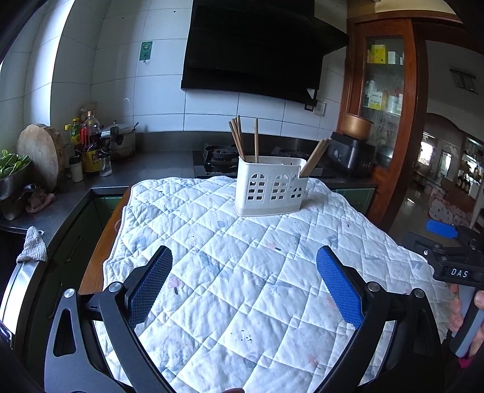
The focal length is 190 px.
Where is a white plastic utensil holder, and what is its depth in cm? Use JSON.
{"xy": [271, 187], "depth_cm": 46.1}
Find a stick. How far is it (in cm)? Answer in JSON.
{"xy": [318, 152], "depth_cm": 40.7}
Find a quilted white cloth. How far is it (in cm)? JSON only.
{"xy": [244, 311], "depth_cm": 24.3}
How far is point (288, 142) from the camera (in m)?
1.279
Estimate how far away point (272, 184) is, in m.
0.458
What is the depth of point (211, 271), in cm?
30.7
